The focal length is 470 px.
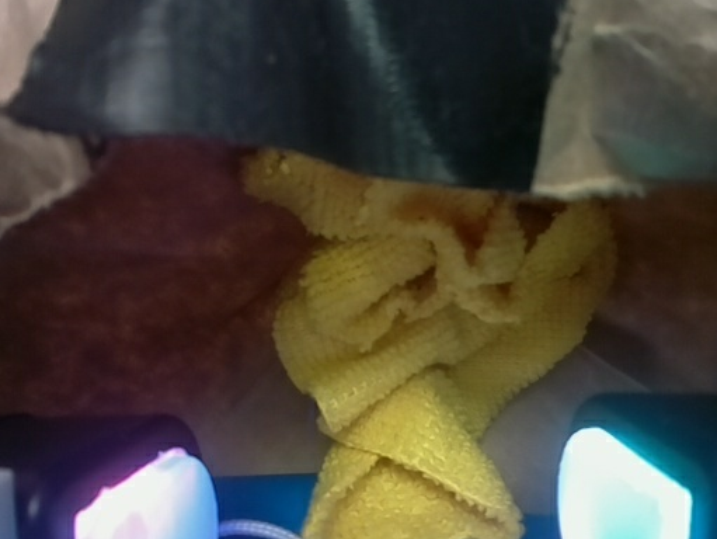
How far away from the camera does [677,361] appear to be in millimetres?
103

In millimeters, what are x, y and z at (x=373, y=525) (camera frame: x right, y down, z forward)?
(2, 42, 73)

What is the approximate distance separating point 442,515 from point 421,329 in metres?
0.032

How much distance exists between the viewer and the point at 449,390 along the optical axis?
90mm

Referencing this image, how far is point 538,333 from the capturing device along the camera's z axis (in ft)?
0.314

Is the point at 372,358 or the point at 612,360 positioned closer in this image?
the point at 372,358

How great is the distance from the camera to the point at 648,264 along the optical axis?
9.7cm

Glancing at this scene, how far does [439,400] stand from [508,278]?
0.026 metres

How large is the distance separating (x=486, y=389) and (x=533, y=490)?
0.087ft

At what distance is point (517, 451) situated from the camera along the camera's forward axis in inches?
4.05

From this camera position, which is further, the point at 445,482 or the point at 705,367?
the point at 705,367

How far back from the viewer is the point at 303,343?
8.2 cm

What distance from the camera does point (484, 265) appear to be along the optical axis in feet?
0.267

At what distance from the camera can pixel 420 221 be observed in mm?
78

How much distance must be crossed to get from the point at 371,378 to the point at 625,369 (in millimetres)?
66

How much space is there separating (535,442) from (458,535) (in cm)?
3.8

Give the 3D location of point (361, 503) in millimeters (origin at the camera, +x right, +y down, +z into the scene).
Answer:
(0, 39, 75)

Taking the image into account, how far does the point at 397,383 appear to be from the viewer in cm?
8.4

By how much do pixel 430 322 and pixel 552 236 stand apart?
0.091 ft

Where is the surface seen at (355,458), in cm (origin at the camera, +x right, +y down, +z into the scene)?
(0.0, 3.2, 7.7)
